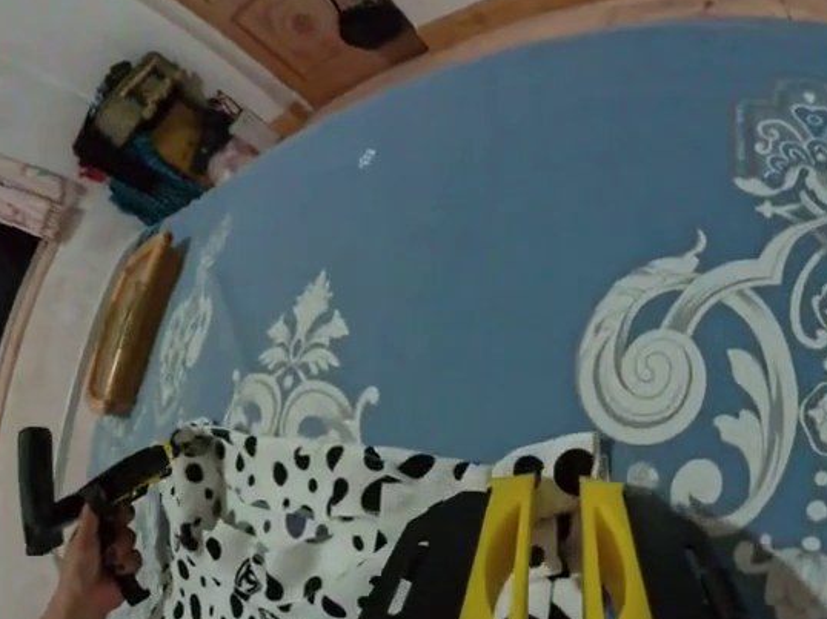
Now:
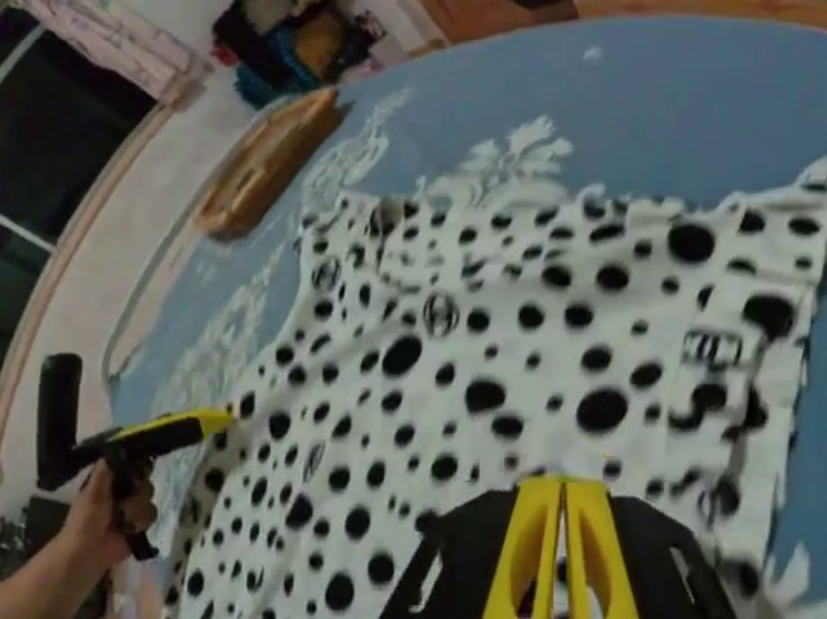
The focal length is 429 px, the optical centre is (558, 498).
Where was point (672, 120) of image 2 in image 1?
[439, 260]
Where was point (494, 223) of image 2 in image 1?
[293, 452]
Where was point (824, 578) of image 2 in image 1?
out of view
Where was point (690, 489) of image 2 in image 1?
out of view
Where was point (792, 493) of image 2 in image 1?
out of view
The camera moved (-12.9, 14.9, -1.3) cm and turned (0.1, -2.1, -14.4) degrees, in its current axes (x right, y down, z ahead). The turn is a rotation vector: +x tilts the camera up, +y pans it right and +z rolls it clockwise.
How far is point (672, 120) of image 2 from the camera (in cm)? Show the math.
Match in image 1: (439, 260)
Lens distortion: too large to triangulate
Estimated depth ≈ 28.1 cm
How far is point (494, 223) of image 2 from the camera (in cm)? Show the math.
Match in image 1: (293, 452)
Lens distortion: too large to triangulate
Estimated depth ≈ 32.4 cm
